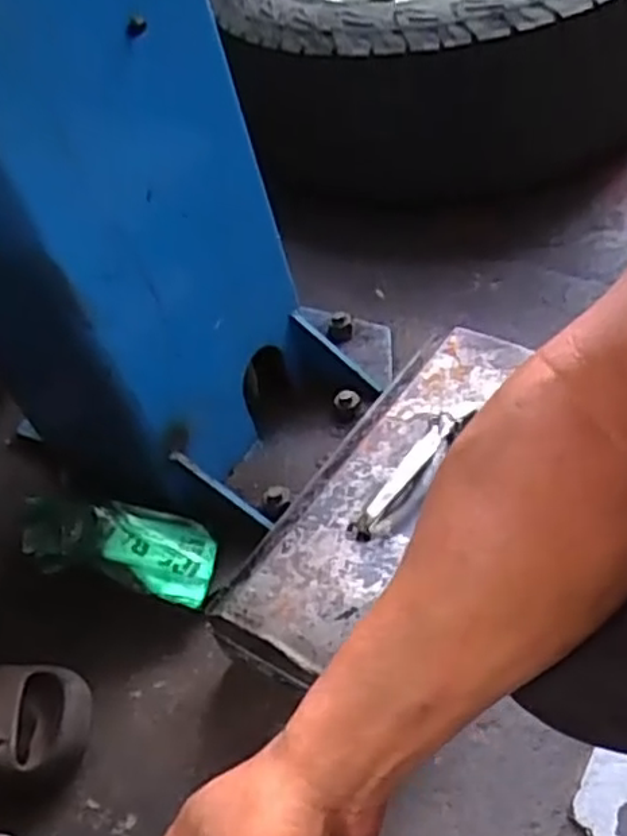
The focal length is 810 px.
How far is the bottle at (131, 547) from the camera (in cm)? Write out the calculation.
Edges: (24, 520), (213, 570)
Real size: about 19.6 cm
Size in pixels = sqrt((213 - 24)^2 + (570 - 520)^2) = 196 px
Depth = focal length * real size / size in pixels = 810 * 19.6 / 196 = 81.0 cm
